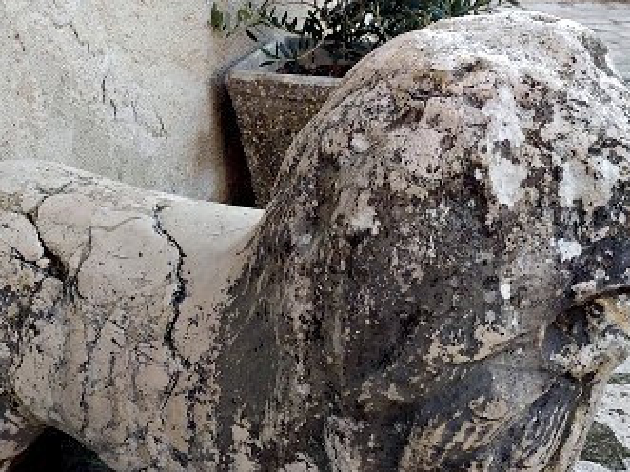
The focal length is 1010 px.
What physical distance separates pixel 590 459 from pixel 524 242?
1.42 m

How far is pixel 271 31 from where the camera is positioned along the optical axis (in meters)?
3.85

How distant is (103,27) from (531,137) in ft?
5.52

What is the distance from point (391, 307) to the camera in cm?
131

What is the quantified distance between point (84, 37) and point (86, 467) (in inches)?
43.7

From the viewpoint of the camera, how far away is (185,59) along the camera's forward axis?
320cm

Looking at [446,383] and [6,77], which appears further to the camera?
[6,77]

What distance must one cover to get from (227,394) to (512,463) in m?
0.46

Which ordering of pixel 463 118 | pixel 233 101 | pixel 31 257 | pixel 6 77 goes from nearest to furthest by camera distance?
1. pixel 463 118
2. pixel 31 257
3. pixel 6 77
4. pixel 233 101

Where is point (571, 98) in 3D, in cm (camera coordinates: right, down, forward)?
(34, -18, 133)

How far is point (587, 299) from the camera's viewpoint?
133 cm

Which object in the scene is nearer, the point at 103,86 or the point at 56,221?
the point at 56,221

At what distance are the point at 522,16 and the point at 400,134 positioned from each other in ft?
1.09

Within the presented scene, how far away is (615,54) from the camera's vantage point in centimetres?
658

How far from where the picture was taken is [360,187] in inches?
52.4

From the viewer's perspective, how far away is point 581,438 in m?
1.50

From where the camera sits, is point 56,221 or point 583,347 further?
point 56,221

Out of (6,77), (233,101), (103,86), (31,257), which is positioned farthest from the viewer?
(233,101)

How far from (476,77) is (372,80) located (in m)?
0.16

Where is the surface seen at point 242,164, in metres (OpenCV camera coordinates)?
(-0.26, -0.26, 3.69)

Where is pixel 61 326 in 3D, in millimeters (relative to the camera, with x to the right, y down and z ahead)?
(-444, 158, 1780)

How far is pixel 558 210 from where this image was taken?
4.21 feet

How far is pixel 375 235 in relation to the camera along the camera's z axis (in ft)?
4.29
